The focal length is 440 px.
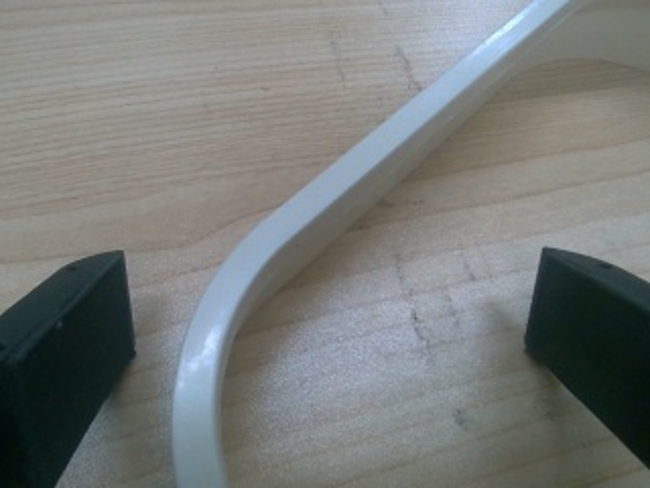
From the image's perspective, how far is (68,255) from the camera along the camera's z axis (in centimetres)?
10.3

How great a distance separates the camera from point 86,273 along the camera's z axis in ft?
0.235

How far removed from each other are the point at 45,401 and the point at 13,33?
5.44 inches

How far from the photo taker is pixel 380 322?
0.338 ft

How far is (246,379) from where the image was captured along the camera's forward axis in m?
0.094

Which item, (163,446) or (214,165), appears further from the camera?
(214,165)

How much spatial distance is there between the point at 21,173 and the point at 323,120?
0.282 ft

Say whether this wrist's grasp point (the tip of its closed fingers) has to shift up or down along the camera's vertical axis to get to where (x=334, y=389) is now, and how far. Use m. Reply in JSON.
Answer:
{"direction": "down", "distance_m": 0.024}

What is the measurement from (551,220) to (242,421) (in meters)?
0.092

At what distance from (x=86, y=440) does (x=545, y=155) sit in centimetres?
13.5

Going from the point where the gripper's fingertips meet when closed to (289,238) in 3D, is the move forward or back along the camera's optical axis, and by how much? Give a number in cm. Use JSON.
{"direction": "back", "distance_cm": 3.1}

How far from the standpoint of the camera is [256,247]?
0.268 feet

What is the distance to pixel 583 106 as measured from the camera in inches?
5.50

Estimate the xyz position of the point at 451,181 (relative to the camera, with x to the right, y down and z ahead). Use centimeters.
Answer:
(3.4, -1.7, 12.3)

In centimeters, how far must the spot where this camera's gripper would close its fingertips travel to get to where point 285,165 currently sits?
3.1

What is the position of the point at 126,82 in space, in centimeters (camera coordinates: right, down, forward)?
(-6.1, -5.0, 13.1)

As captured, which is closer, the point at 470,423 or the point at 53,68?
the point at 470,423

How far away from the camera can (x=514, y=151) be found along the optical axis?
5.11 inches

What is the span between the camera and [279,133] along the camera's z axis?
0.414 feet

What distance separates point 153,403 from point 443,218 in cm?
8.3

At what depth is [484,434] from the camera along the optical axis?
3.71 inches

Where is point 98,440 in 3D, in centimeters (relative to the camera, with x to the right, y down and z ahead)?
(-4.7, 4.0, 8.6)

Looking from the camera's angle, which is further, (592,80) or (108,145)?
(592,80)

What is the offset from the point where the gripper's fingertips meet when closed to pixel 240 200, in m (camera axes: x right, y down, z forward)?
(-0.021, -0.019, 0.001)

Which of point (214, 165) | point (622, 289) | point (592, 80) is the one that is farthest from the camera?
point (592, 80)

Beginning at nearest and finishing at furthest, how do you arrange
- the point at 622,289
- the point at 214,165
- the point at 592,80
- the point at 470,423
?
the point at 622,289
the point at 470,423
the point at 214,165
the point at 592,80

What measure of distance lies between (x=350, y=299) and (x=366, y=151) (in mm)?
35
